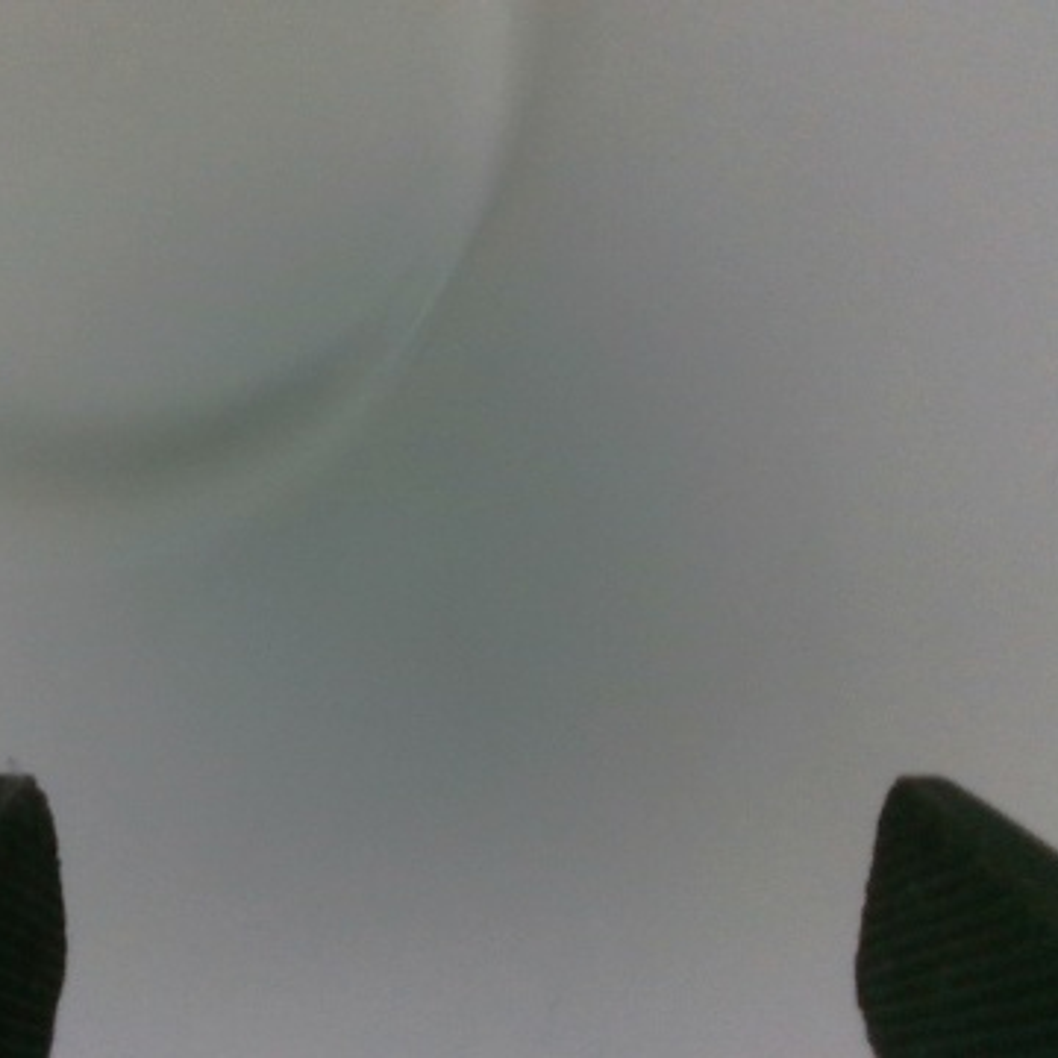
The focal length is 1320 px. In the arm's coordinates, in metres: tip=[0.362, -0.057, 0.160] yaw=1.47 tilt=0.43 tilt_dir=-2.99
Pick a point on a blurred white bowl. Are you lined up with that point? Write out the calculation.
Blurred white bowl: pixel (95, 236)
Where the gripper would land: (504, 740)
Gap right in the image ≈ -0.087 m
Gap up in the image ≈ 0.109 m
Image right, in the arm's axes = (cos(yaw), sin(yaw)) = (cos(1.47), sin(1.47)) = (0.101, 0.995)
Image up, in the arm's axes = (-sin(yaw), cos(yaw)) = (-0.995, 0.101)
Move = gap right · image right + gap up · image up = -0.087 · (0.101, 0.995) + 0.109 · (-0.995, 0.101) = (-0.117, -0.076) m
New position = tip + move = (0.362, -0.057) + (-0.117, -0.076) = (0.245, -0.133) m
Length of the move = √((-0.117)² + (-0.076)²) = 0.140 m
Lined up (within 0.02 m)? 0.140 ≥ 0.02, so no
